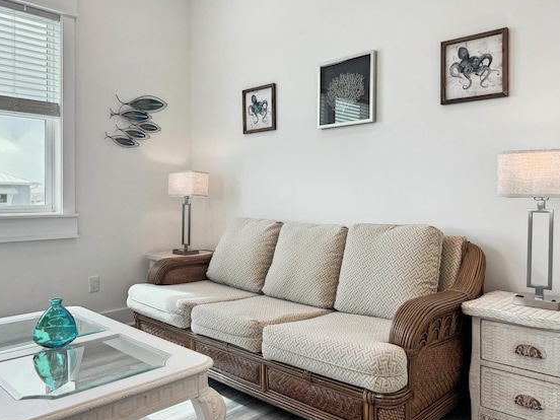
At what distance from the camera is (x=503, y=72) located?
2.33 meters

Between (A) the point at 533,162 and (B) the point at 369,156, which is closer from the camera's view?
(A) the point at 533,162

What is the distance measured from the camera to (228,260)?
3.15m

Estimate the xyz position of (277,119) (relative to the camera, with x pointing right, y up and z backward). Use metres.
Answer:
(-0.02, 0.67, -3.42)

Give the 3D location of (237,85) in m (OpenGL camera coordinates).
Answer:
(-0.34, 1.01, -3.74)

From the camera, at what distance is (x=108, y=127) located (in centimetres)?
362

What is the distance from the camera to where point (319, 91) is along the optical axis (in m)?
3.14

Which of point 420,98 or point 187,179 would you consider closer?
point 420,98

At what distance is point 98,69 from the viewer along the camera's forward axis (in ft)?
11.7

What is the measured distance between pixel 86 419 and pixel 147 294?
5.00ft

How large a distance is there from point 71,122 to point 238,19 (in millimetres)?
1526

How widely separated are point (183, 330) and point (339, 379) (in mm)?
1149

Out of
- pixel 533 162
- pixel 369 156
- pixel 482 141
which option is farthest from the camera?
pixel 369 156

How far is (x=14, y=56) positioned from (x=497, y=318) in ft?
11.0

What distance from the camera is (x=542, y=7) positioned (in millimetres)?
2232

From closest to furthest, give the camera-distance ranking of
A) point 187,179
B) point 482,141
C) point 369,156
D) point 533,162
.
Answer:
1. point 533,162
2. point 482,141
3. point 369,156
4. point 187,179

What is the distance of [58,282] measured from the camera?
337cm

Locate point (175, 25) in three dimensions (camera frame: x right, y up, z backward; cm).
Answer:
(-92, 161, -403)

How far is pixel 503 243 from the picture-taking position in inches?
93.4

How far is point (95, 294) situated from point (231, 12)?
8.19 feet

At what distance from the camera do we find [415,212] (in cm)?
269

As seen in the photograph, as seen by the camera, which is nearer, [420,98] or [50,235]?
[420,98]

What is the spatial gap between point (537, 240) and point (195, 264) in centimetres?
216
